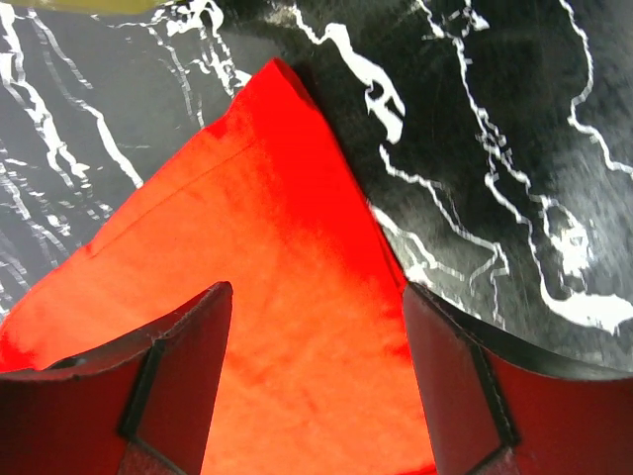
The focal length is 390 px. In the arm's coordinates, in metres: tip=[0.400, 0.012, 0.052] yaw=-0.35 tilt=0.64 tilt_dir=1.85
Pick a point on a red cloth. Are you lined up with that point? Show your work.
Red cloth: pixel (258, 207)
Going straight down, the gripper lands at: (351, 253)
Error right in the picture: about -0.049 m
Error up in the picture: about 0.018 m
Picture right, in the arm's axes = (cos(yaw), sin(yaw)) = (cos(-0.35), sin(-0.35)) = (0.939, -0.343)
Picture up, in the arm's axes = (-sin(yaw), cos(yaw)) = (0.343, 0.939)
Move = error right * picture right + error up * picture up = -0.049 * (0.939, -0.343) + 0.018 * (0.343, 0.939) = (-0.040, 0.034) m
New position = tip + move = (0.400, 0.012) + (-0.040, 0.034) = (0.360, 0.046) m
Distance to move = sqrt((-0.040)^2 + 0.034^2) = 0.052 m
Lined up (within 0.02 m)? 0.052 >= 0.02, so no
